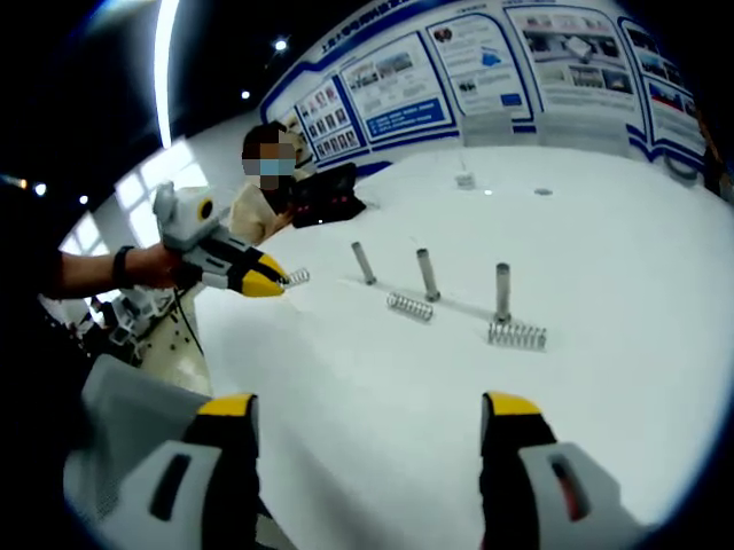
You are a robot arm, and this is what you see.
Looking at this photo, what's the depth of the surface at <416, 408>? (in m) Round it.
0.16
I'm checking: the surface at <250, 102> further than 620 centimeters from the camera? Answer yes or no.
no
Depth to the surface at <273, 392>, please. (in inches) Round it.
9
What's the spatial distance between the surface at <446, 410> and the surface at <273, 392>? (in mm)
170
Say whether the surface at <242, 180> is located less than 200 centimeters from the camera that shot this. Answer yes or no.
no
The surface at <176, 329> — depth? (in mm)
2420
